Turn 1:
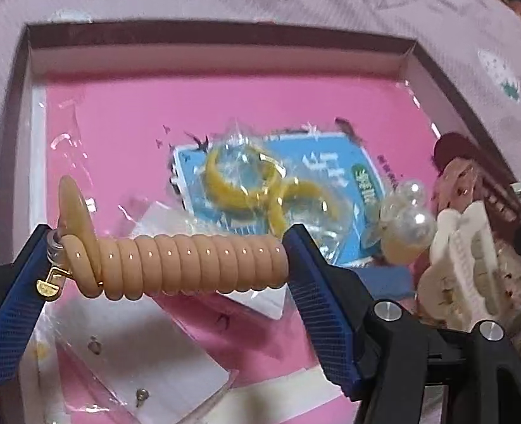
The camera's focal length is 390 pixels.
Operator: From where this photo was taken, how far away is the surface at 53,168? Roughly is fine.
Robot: About 174 millimeters
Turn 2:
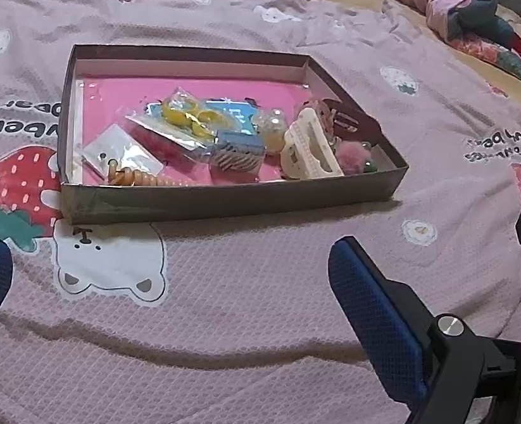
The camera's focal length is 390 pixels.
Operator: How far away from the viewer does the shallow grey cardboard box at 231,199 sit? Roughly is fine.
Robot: About 289 millimeters
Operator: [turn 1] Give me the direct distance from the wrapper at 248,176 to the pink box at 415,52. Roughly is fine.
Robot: About 211 millimeters
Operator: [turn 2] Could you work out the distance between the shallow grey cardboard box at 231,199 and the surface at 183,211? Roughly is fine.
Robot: About 36 millimeters
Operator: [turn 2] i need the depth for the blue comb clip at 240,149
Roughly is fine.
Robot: About 321 millimeters
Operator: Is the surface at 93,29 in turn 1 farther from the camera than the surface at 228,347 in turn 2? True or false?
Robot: False
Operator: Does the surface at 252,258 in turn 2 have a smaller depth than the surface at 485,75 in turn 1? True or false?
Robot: True
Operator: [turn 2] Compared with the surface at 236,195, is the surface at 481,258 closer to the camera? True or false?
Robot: False
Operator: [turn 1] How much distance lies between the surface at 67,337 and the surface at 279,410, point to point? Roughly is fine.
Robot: About 93 millimeters
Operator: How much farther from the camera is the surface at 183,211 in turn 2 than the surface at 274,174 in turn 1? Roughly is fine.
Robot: 86 millimeters
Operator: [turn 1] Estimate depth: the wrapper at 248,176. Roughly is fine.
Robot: About 193 millimeters
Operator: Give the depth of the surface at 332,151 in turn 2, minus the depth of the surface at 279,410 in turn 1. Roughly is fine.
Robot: 186 millimeters
